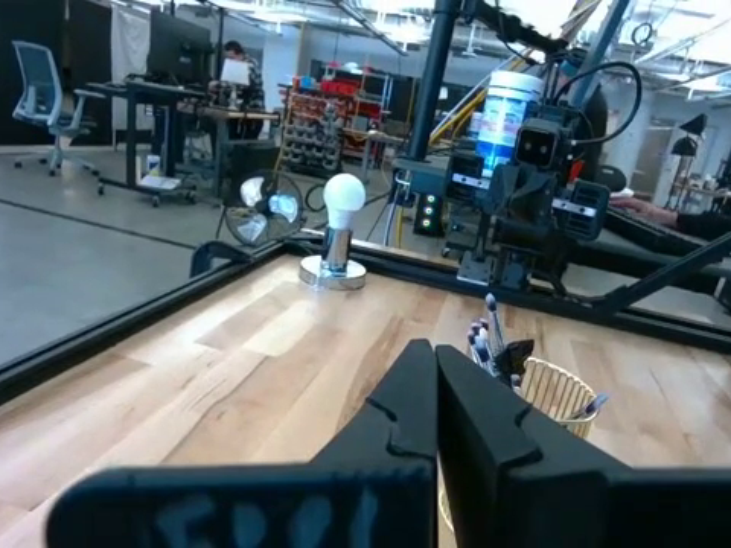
How far does the camera sit from pixel (658, 347)? In m, please. Tell me briefly.
0.50 meters, roughly.
Depth of pixel (186, 63) from the viewer? In m, please. Tell me briefly.
Estimated at 3.47 meters.
Find the distance between pixel (390, 28) and the camera. In m, please. Tell me briefly.
Roughly 3.34 meters.
